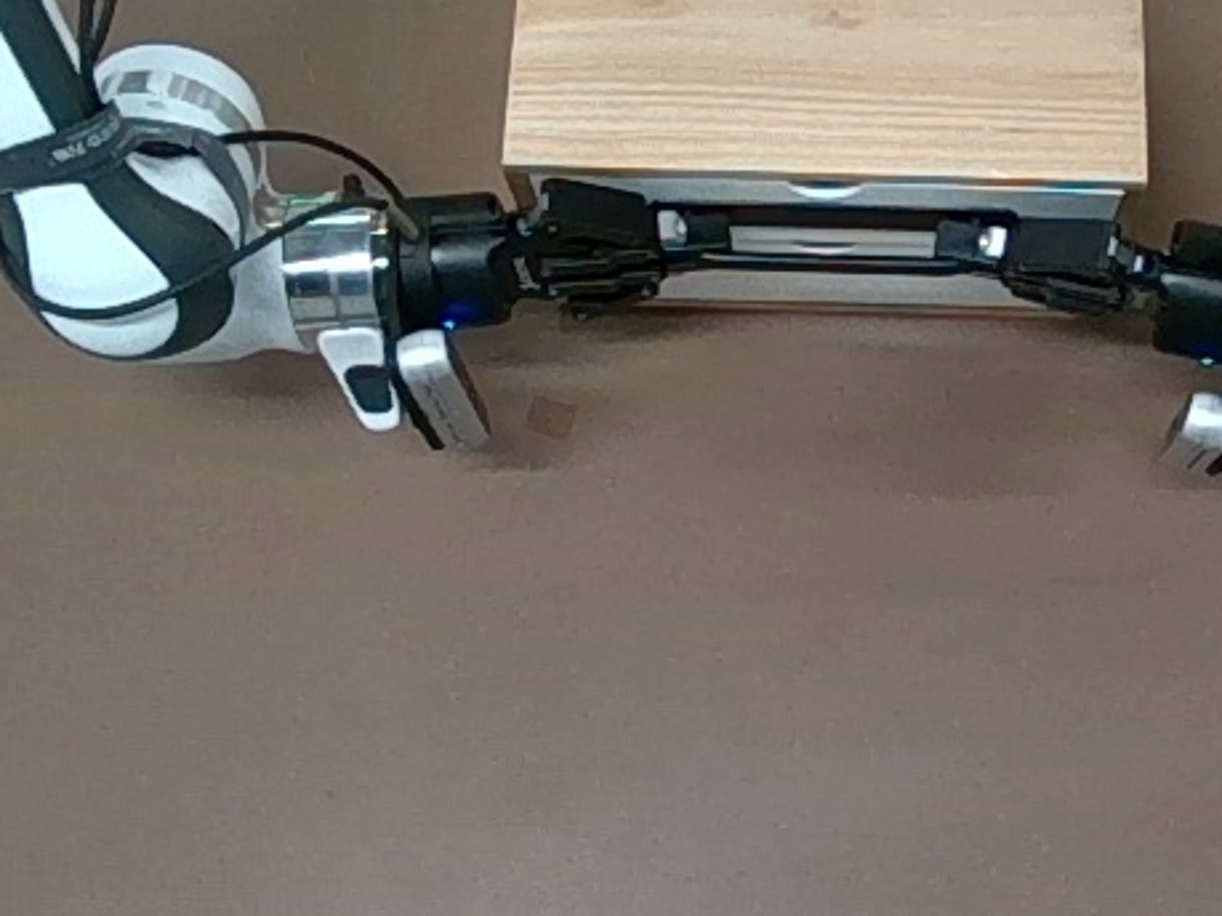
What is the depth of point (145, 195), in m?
0.789
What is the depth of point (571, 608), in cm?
107.1
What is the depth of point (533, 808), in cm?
103.1
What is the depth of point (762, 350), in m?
1.128
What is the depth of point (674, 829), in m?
1.029
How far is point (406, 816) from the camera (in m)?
1.030
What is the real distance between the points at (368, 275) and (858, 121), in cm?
27.5
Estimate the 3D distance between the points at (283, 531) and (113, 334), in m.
0.300
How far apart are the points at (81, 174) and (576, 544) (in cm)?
41.0
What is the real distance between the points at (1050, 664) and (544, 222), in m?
0.409
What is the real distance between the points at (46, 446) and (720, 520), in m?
0.432
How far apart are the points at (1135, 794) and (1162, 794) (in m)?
0.016
